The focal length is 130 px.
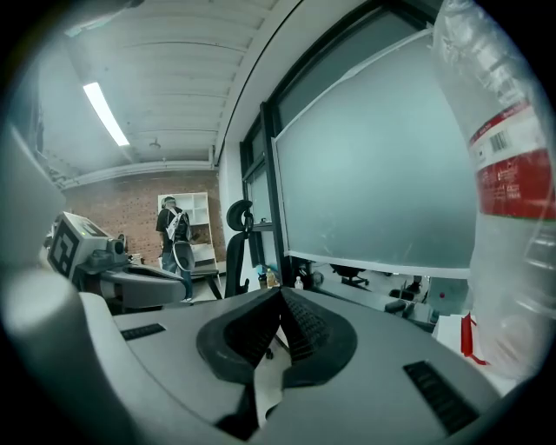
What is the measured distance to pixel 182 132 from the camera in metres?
1.70

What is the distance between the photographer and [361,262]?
0.71 meters

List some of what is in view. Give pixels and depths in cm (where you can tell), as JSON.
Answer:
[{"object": "container", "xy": [512, 192]}, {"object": "person", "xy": [175, 235], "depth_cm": 154.7}]

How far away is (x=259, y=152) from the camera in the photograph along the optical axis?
71.01 inches

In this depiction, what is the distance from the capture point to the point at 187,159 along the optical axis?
247.1cm

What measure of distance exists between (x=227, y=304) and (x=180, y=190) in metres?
3.28

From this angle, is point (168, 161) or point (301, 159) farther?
point (168, 161)

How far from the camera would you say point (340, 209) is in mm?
807

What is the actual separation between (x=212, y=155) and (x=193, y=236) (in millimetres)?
1799

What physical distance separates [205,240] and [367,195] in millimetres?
2888

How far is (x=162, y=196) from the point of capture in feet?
6.96

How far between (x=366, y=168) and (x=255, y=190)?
4.914 feet

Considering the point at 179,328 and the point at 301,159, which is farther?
the point at 301,159

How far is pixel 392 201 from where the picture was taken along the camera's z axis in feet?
1.75

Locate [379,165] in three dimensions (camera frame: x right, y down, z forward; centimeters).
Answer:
(50.6, -30.2, 55.7)

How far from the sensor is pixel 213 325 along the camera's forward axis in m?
0.05

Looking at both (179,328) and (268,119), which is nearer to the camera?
(179,328)

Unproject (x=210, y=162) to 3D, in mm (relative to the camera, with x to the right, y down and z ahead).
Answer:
(-1528, -1323, 2469)
